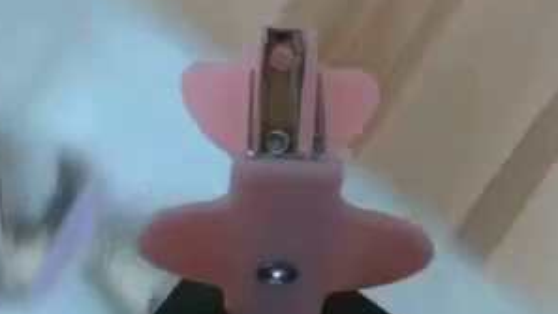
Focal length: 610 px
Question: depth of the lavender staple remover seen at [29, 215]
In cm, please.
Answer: ~20.4 cm

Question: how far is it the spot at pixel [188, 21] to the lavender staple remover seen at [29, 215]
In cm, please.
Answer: ~8.6 cm

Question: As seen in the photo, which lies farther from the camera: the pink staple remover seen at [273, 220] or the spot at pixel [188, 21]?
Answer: the spot at pixel [188, 21]

